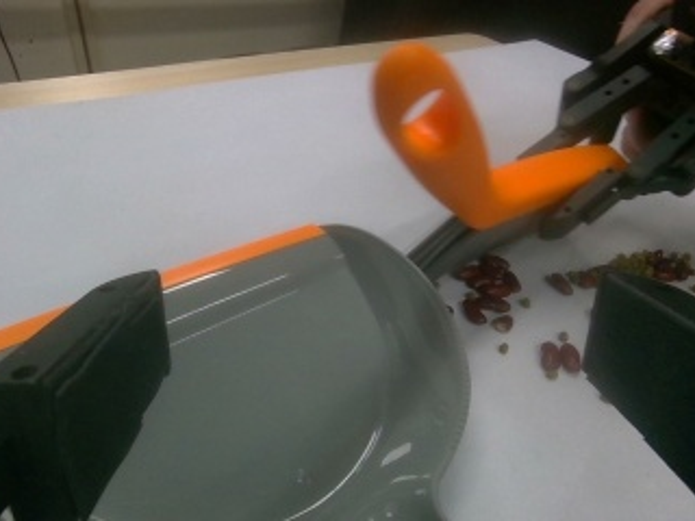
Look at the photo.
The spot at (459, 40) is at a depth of 68.2 centimetres.
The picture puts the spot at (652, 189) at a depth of 22.5 centimetres.
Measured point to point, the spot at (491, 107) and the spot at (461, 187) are 32.0 centimetres apart.
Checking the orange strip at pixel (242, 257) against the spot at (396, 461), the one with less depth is the spot at (396, 461).
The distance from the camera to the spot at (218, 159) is 30.9 centimetres.
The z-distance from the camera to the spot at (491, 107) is 45.3 centimetres.
